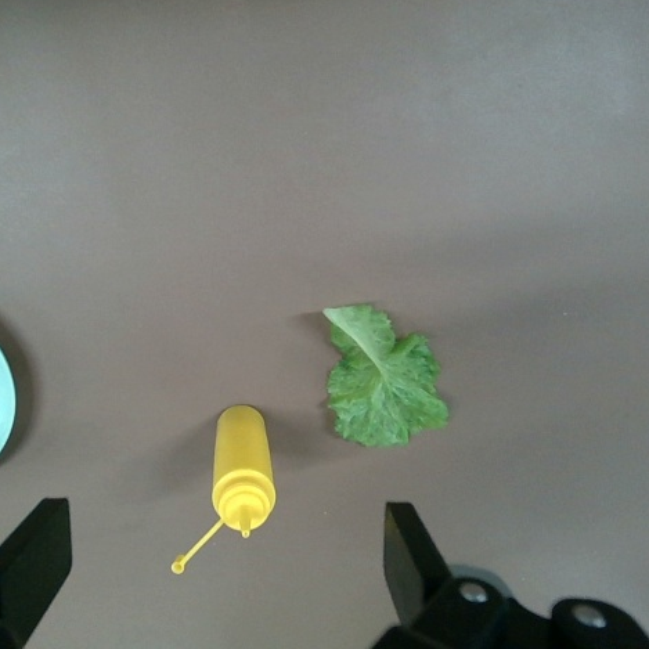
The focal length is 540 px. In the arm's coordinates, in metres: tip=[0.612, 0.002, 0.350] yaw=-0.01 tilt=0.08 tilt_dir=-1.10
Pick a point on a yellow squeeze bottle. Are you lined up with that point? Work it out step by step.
Yellow squeeze bottle: at (244, 469)
Going straight down, the gripper lands at: (237, 312)
Gap right in the picture: about 0.003 m
Gap up in the picture: about -0.098 m
Picture right, in the arm's axes = (cos(yaw), sin(yaw)) = (cos(-0.01), sin(-0.01)) = (1.000, -0.010)
Picture up, in the arm's axes = (-sin(yaw), cos(yaw)) = (0.010, 1.000)
Move = gap right * picture right + gap up * picture up = 0.003 * (1.000, -0.010) + (-0.098) * (0.010, 1.000) = (0.002, -0.098) m
Goal = tip + move = (0.612, 0.002) + (0.002, -0.098) = (0.614, -0.096) m
Length of the move = sqrt(0.002^2 + (-0.098)^2) = 0.098 m
Lined up (within 0.02 m)? 0.098 >= 0.02, so no
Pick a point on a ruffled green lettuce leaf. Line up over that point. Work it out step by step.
Ruffled green lettuce leaf: at (382, 378)
Going straight down, the gripper lands at: (237, 312)
Gap right in the picture: about 0.137 m
Gap up in the picture: about -0.065 m
Picture right, in the arm's axes = (cos(yaw), sin(yaw)) = (cos(-0.01), sin(-0.01)) = (1.000, -0.010)
Picture up, in the arm's axes = (-sin(yaw), cos(yaw)) = (0.010, 1.000)
Move = gap right * picture right + gap up * picture up = 0.137 * (1.000, -0.010) + (-0.065) * (0.010, 1.000) = (0.136, -0.066) m
Goal = tip + move = (0.612, 0.002) + (0.136, -0.066) = (0.748, -0.064) m
Length of the move = sqrt(0.136^2 + (-0.066)^2) = 0.151 m
Lined up before the move (within 0.02 m)? 0.151 >= 0.02, so no
